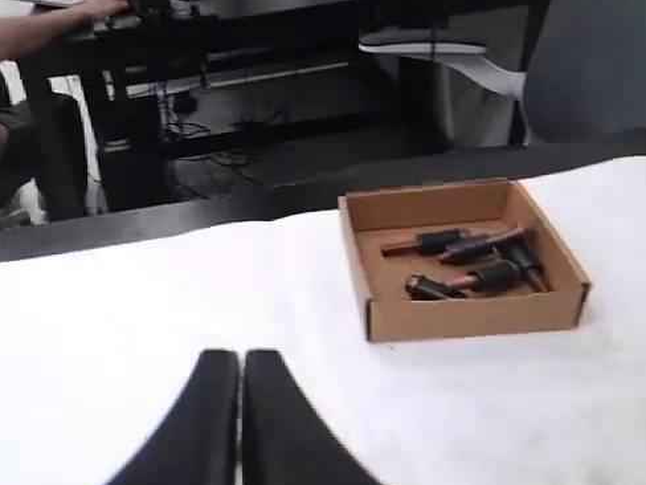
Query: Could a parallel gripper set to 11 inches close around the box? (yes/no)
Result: yes
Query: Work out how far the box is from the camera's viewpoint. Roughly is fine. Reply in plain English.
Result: From the viewpoint of this photo, the box is 18 inches away.
